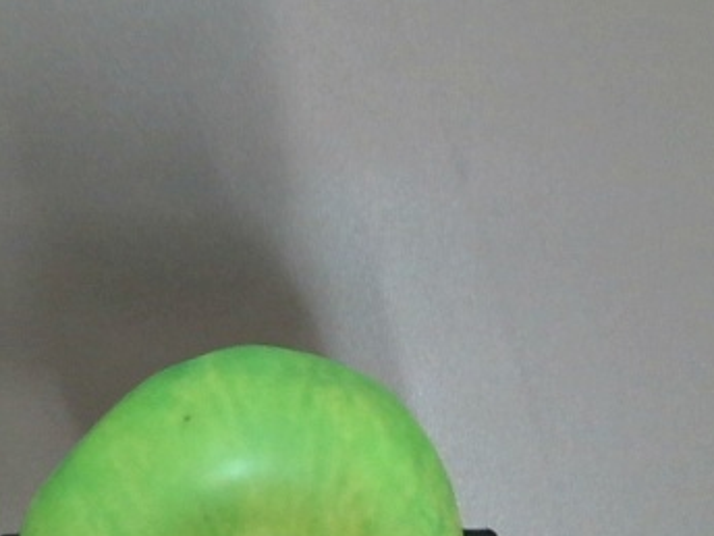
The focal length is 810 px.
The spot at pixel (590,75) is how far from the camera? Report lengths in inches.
9.8 in

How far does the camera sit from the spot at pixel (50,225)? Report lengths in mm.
225 mm

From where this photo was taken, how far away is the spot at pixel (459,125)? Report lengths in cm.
24.2 cm

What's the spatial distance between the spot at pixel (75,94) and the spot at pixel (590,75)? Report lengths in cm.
15.4 cm

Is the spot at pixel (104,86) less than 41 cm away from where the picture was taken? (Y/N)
Y

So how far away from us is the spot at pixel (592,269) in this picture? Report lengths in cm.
24.5 cm

